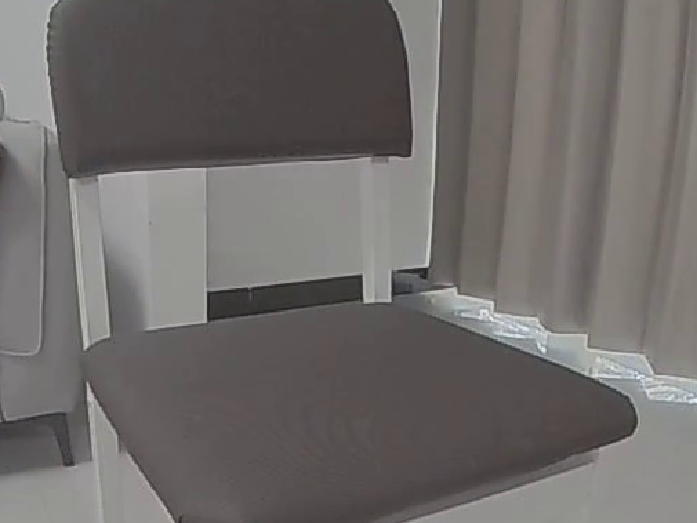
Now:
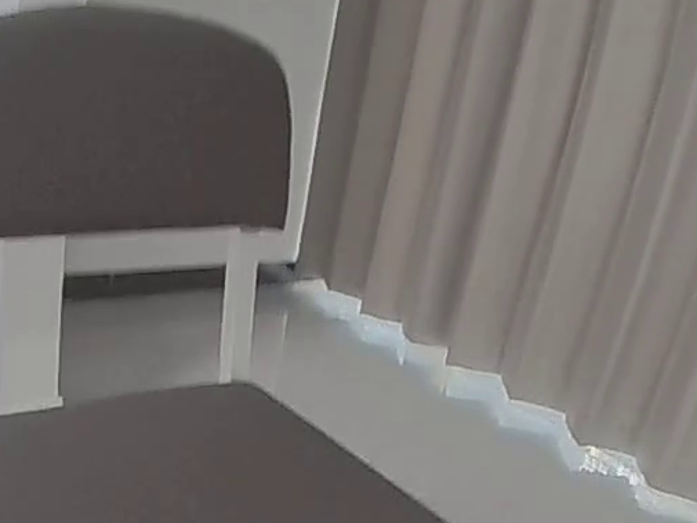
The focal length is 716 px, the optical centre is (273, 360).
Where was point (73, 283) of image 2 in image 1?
[216, 299]
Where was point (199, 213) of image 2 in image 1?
[330, 139]
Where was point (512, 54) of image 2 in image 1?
[614, 29]
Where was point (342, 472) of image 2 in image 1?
[489, 352]
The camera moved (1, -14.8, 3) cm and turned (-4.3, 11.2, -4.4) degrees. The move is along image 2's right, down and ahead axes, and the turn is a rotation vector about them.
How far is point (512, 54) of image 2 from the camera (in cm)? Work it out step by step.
In image 1: (614, 29)
Lens distortion: too large to triangulate
Estimated depth: about 173.9 cm
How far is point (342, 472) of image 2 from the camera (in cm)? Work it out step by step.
In image 1: (489, 352)
Lens distortion: small
Corrected for the turn = (489, 352) rotated by (4.3, -11.2, 4.4) degrees = (346, 310)
Parallax in y = 310 - 472 = -162 px
Pixels from centre = 310 - 360 = -50 px
Depth = (focal length * move down - pixels from centre * move ahead) / parallax = (716 * (-14.8) - (-50) * 3) / (-162) = (-10596.8 - (-150)) / (-162) = -10446.8 / (-162) = 64.5 cm
